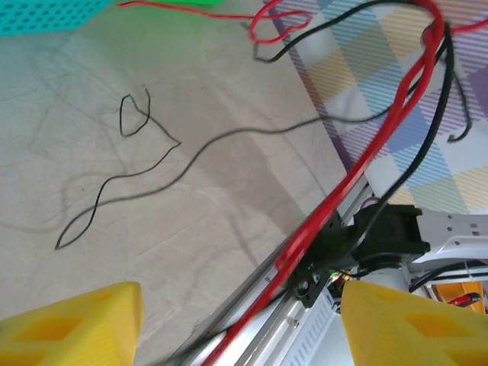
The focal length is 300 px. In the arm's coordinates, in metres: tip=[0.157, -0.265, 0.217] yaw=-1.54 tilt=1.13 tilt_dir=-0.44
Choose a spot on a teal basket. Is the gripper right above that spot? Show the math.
Teal basket: at (23, 17)
Going straight down, the gripper lands at: (56, 323)
Error right in the image ≈ -0.090 m
Error up in the image ≈ 0.213 m
Image right, in the arm's axes = (cos(yaw), sin(yaw)) = (cos(-1.54), sin(-1.54)) = (0.031, -1.000)
Image up, in the arm's axes = (-sin(yaw), cos(yaw)) = (1.000, 0.031)
Move = error right × image right + error up × image up = -0.090 × (0.031, -1.000) + 0.213 × (1.000, 0.031) = (0.210, 0.097) m
Goal = tip + move = (0.157, -0.265) + (0.210, 0.097) = (0.367, -0.168) m
Distance to move = √(0.210² + 0.097²) = 0.231 m
Lined up (within 0.02 m)? 0.231 ≥ 0.02, so no
